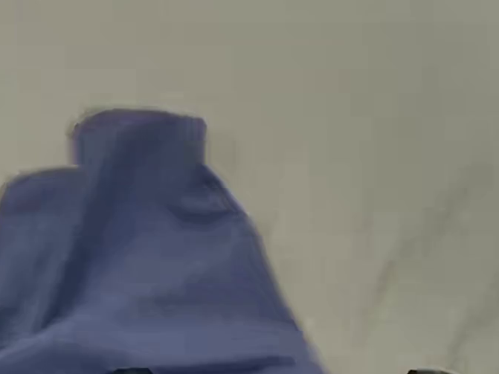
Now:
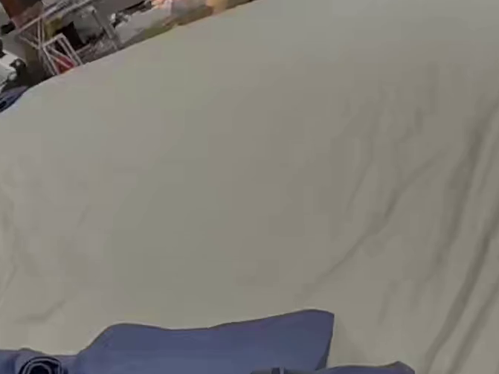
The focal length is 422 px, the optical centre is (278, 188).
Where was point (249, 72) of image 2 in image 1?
[38, 60]
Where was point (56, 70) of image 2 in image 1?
out of view
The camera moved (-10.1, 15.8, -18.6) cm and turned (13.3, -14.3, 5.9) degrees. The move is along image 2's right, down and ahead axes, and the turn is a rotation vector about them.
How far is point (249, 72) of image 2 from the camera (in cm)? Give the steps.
Same point in image 1: (38, 60)
Lens distortion: too large to triangulate
Depth ~ 60.9 cm
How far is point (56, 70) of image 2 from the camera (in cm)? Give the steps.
Same point in image 1: out of view, so can't triangulate
Depth ~ 409.4 cm
